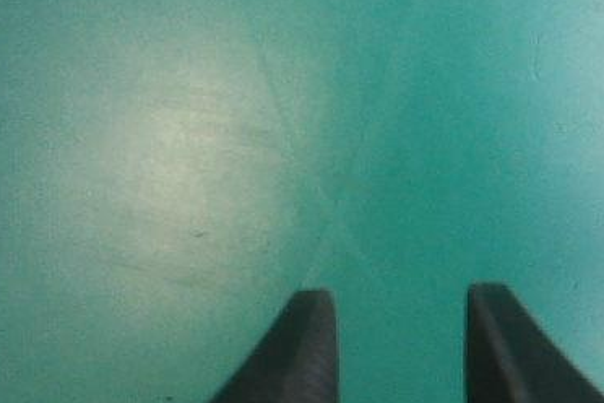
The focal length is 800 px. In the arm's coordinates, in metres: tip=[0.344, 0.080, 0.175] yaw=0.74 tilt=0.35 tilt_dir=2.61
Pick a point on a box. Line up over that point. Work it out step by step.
Box: pixel (398, 299)
Where the gripper would land: (436, 240)
Error right in the picture ≈ -0.011 m
Error up in the picture ≈ -0.017 m
Picture right, in the arm's axes = (cos(yaw), sin(yaw)) = (cos(0.74), sin(0.74)) = (0.738, 0.674)
Picture up, in the arm's axes = (-sin(yaw), cos(yaw)) = (-0.674, 0.738)
Move = error right · picture right + error up · picture up = -0.011 · (0.738, 0.674) + (-0.017) · (-0.674, 0.738) = (0.003, -0.020) m
Goal = tip + move = (0.344, 0.080) + (0.003, -0.020) = (0.347, 0.060) m
Distance to move = √(0.003² + (-0.020)²) = 0.02022 m
Already lined up (within 0.02 m)? 0.02022 ≥ 0.02, so no
